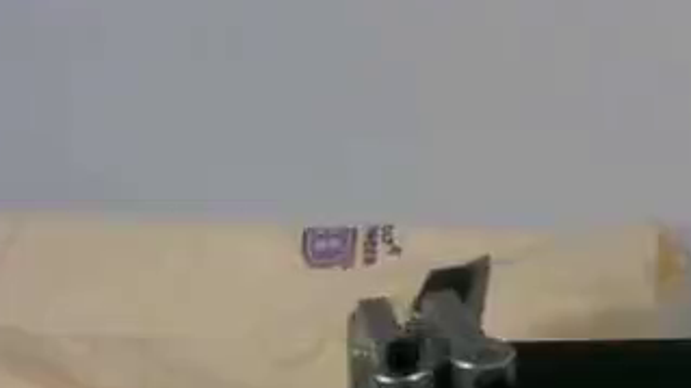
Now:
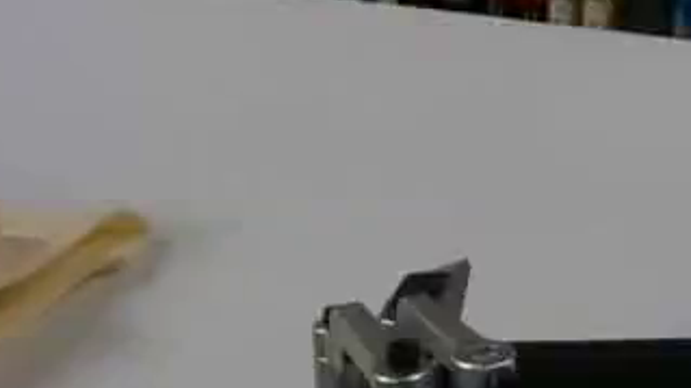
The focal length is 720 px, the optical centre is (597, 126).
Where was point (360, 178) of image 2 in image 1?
[327, 94]
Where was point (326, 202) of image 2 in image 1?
[294, 116]
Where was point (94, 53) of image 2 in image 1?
out of view
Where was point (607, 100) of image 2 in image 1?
[569, 17]
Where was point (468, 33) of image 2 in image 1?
out of view
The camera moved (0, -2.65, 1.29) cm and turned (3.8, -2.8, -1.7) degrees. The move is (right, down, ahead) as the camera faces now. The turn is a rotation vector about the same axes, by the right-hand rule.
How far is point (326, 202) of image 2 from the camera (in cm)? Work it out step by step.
Same point in image 1: (294, 116)
Lens distortion: small
Without the rotation = (294, 116) rotated by (-3.8, 2.8, 1.7) degrees = (334, 155)
Parallax in y = 155 − 202 = -47 px
Pixels from centre = 155 − 126 = 29 px
Depth = (focal length × move down − pixels from centre × move ahead) ÷ parallax = (720 × (-2.65) − 29 × 1.29) ÷ (-47) = (-1908 − 37.41) ÷ (-47) = -1945.41 ÷ (-47) = 41.4 cm
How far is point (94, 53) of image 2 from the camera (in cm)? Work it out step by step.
Same point in image 1: out of view, so can't triangulate
Estimated depth ≈ 53.7 cm
